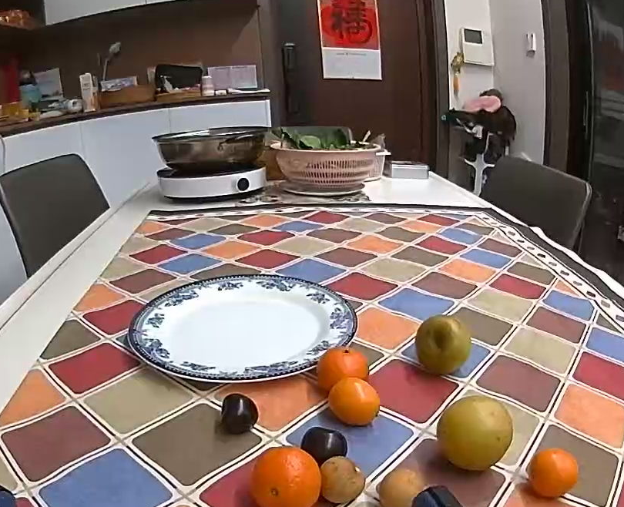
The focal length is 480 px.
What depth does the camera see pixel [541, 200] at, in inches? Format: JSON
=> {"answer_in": 37.1}
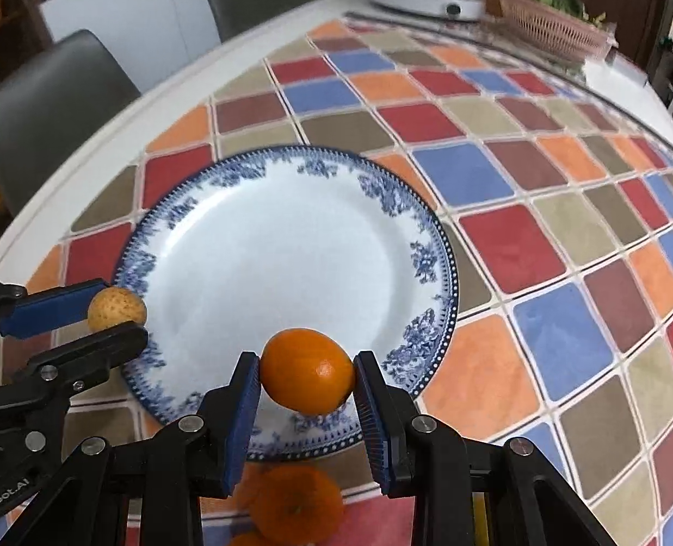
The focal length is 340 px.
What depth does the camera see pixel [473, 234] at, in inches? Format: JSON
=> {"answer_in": 8.6}
